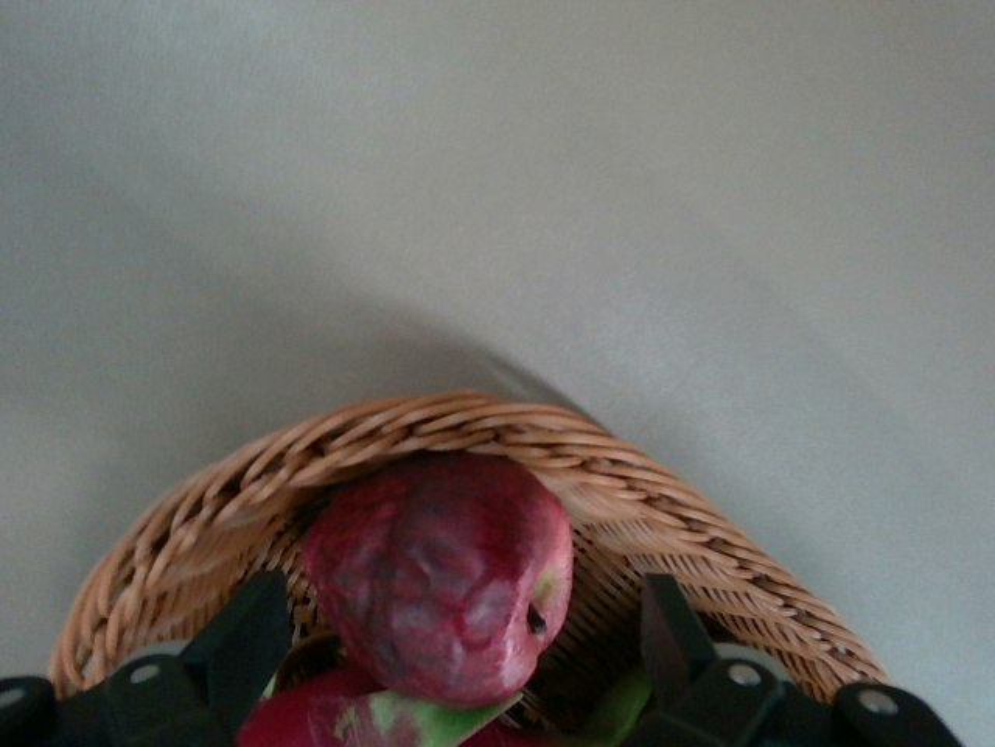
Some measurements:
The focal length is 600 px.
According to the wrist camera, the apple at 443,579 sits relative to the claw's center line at 0.012 metres up.
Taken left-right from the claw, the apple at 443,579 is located 0.005 metres left.
